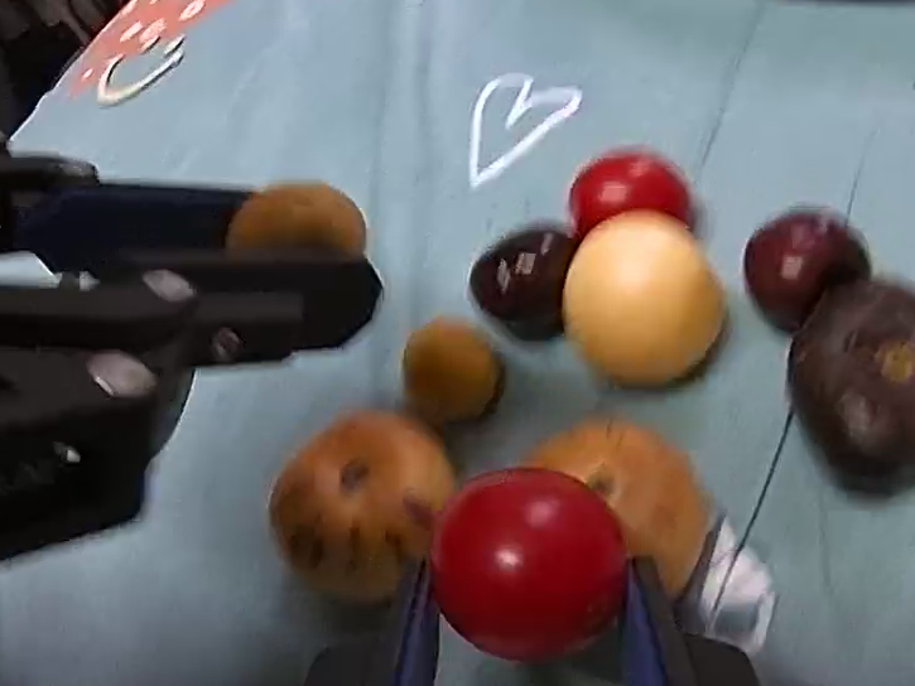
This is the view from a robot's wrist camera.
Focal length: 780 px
In this image, is the red tomato near [526, 550] narrower than 4 cm?
Yes.

between the mottled dark fruit near [884, 378] and the red tomato near [526, 550] which is further from camera
The mottled dark fruit, I'd say.

